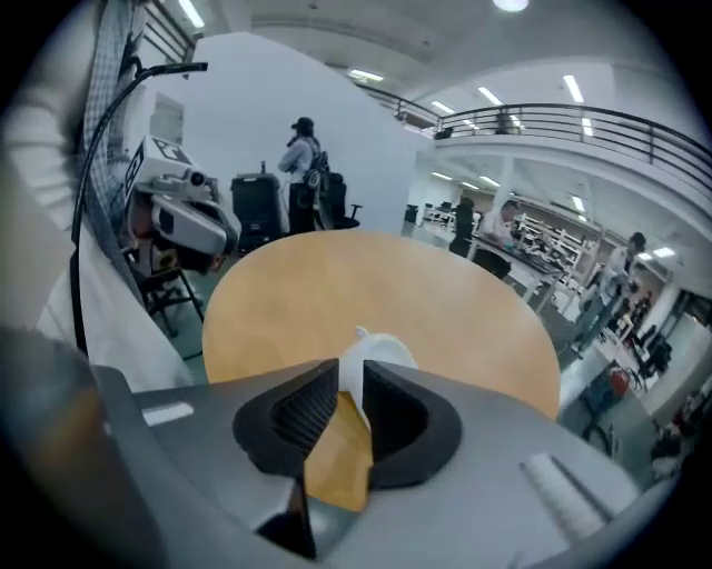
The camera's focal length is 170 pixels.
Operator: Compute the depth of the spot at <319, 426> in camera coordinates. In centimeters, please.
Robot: Estimated at 8.9 centimeters.
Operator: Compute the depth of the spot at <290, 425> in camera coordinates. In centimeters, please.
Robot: Estimated at 6.7 centimeters.
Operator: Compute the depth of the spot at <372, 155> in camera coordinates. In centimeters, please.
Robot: Estimated at 218.0 centimeters.
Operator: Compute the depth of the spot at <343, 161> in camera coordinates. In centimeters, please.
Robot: Estimated at 207.1 centimeters.
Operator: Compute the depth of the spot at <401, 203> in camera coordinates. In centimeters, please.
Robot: Estimated at 269.9 centimeters.
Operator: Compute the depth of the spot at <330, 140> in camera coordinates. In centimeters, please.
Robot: Estimated at 188.6 centimeters.
